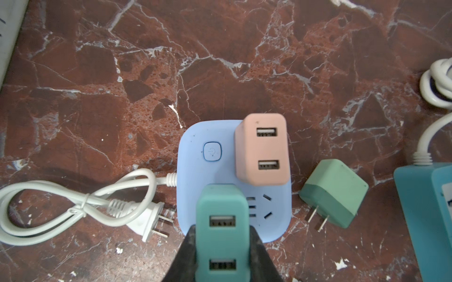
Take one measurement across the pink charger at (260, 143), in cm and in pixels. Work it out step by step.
Real span ≈ 4.0 cm
Edges: (259, 113), (263, 185)
Span in pixels = √((263 − 259)² + (185 − 113)²) = 72 px
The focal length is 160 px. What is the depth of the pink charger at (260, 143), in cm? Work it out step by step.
Depth = focal length × real span ÷ span in pixels = 160 × 4.0 ÷ 72 = 8.9 cm
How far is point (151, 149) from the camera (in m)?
0.163
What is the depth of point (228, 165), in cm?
13.5
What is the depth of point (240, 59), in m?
0.182
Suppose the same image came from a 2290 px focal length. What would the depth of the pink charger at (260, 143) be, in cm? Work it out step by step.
Depth = focal length × real span ÷ span in pixels = 2290 × 4.0 ÷ 72 = 127.2 cm
